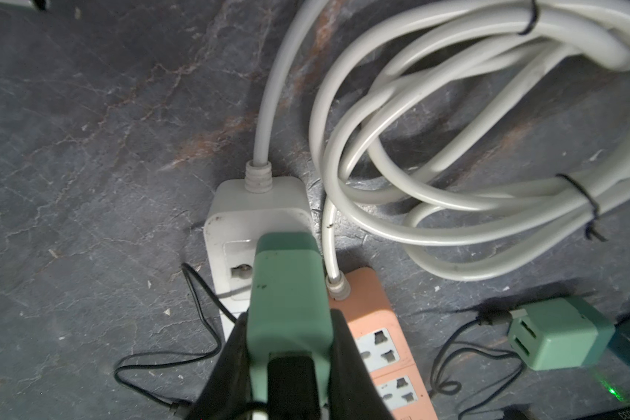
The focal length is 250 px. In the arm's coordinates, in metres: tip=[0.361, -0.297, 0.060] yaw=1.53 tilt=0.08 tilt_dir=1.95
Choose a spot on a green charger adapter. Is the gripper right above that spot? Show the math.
Green charger adapter: pixel (288, 282)
Spot straight below the gripper: (281, 238)
Error right in the picture: about 0.000 m
Error up in the picture: about 0.019 m, after correcting for the viewing angle (in raw pixels, the point is below the landing spot)
Picture right, in the arm's axes = (cos(yaw), sin(yaw)) = (cos(1.53), sin(1.53)) = (0.041, 0.999)
Picture up, in the arm's axes = (-sin(yaw), cos(yaw)) = (-0.999, 0.041)
Move = error right * picture right + error up * picture up = 0.000 * (0.041, 0.999) + 0.019 * (-0.999, 0.041) = (-0.019, 0.001) m
New position = tip + move = (0.361, -0.297) + (-0.019, 0.001) = (0.342, -0.296) m
Length of the move = sqrt((-0.019)^2 + 0.001^2) = 0.019 m
Lined up (within 0.02 m)? 0.019 < 0.02, so yes
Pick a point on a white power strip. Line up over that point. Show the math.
White power strip: pixel (237, 220)
Spot straight below the gripper: (281, 238)
Error right in the picture: about -0.019 m
Error up in the picture: about 0.029 m
Picture right, in the arm's axes = (cos(yaw), sin(yaw)) = (cos(1.53), sin(1.53)) = (0.041, 0.999)
Picture up, in the arm's axes = (-sin(yaw), cos(yaw)) = (-0.999, 0.041)
Move = error right * picture right + error up * picture up = -0.019 * (0.041, 0.999) + 0.029 * (-0.999, 0.041) = (-0.030, -0.018) m
New position = tip + move = (0.361, -0.297) + (-0.030, -0.018) = (0.331, -0.315) m
Length of the move = sqrt((-0.030)^2 + (-0.018)^2) = 0.035 m
Lined up before moving (within 0.02 m)? 0.035 >= 0.02, so no
